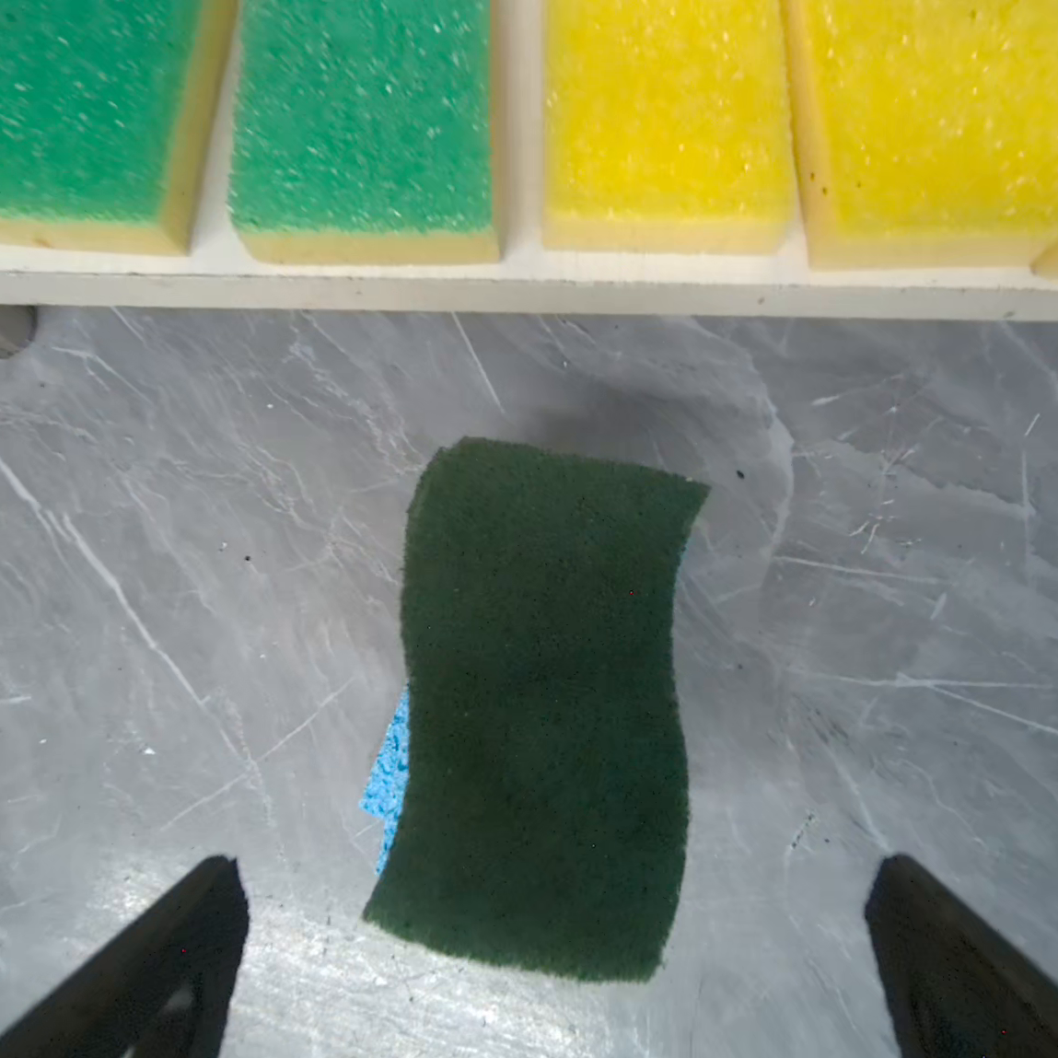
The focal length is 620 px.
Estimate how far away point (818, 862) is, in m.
0.218
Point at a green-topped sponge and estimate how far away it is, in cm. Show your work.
Position in the image: (361, 170)
Opposite edges: (235, 131), (493, 131)
Size in pixels = 493 - 235 = 258 px
Physical size ≈ 6.8 cm
Distance = focal length * physical size / size in pixels = 620 * 6.8 / 258 = 16.3 cm
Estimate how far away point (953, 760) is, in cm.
22.6
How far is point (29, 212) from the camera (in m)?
0.162
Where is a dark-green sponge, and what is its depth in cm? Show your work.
Position in the image: (533, 872)
Opposite edges: (410, 695), (679, 725)
Size in pixels = sqrt((679 - 410)^2 + (725 - 695)^2) = 271 px
Physical size ≈ 6.5 cm
Distance = focal length * physical size / size in pixels = 620 * 6.5 / 271 = 14.9 cm
